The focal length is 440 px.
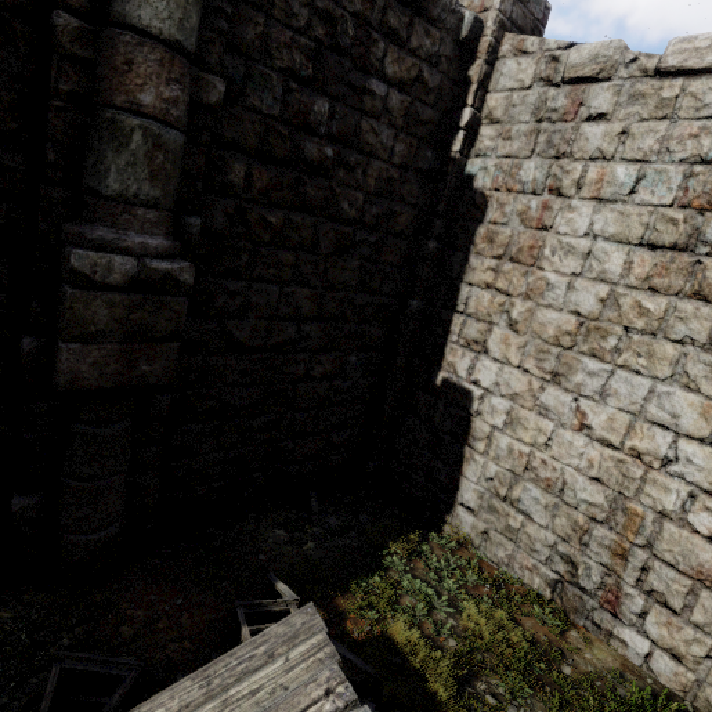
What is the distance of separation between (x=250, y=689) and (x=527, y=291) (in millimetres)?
5390

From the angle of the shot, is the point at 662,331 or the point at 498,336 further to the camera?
the point at 498,336

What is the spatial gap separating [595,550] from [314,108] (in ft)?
21.2

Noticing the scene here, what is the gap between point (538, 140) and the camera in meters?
6.03

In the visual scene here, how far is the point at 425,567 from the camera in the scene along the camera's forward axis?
6036mm

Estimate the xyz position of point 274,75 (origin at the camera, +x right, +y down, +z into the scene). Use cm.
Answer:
(-90, -314, 500)

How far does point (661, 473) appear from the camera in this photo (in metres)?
4.82

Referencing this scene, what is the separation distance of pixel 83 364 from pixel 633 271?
5.89 meters

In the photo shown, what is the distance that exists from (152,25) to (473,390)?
5598 millimetres

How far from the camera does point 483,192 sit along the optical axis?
21.9ft

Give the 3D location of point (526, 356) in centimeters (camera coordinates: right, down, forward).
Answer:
(240, 0, 607)

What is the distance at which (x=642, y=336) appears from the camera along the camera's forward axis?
16.4ft

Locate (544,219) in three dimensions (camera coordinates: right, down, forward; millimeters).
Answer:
(2596, -1880, 5933)

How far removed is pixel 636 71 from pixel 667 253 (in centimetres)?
228

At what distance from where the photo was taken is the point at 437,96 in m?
6.49

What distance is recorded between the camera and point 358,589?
534cm

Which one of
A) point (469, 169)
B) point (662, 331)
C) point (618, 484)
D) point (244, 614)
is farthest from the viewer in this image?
point (469, 169)

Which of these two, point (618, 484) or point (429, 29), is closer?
point (618, 484)

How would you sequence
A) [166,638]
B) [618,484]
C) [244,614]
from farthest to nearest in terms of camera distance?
[618,484] → [166,638] → [244,614]

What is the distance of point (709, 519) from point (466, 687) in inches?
121

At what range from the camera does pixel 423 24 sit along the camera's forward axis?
5949 millimetres

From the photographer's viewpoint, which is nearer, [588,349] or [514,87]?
[588,349]

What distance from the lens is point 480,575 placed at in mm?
6076
